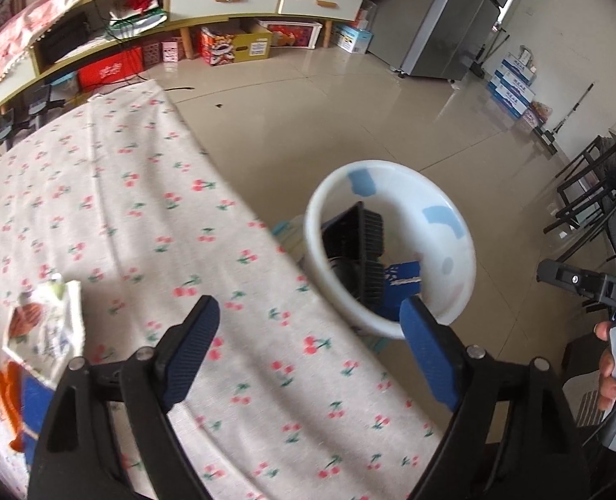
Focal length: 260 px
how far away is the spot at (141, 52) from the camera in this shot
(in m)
0.641
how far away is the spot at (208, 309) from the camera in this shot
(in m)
0.101
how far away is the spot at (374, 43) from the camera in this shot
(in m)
1.138
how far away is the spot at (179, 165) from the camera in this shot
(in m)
0.201
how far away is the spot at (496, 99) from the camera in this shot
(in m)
1.772
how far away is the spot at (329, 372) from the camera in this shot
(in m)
0.158
